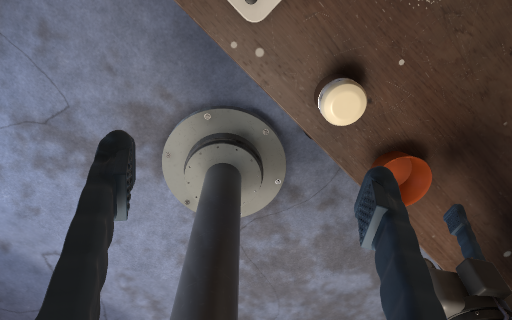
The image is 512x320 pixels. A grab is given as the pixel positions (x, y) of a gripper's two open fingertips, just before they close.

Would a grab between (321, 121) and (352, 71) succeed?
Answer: Yes

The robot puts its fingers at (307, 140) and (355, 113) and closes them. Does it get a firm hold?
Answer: No

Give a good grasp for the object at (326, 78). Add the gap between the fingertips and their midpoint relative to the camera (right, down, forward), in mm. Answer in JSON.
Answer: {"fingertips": [[317, 120], [361, 75]], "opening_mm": 83, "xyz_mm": [116, -85, 435]}

